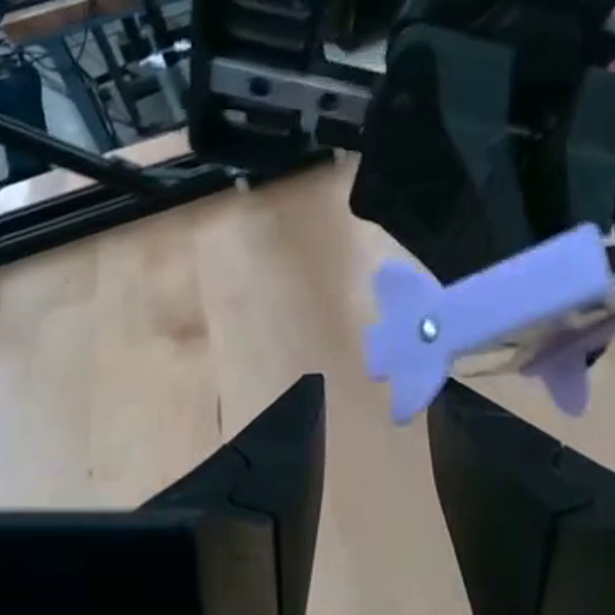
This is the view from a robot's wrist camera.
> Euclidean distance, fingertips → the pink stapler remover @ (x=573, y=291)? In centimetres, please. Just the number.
4.0
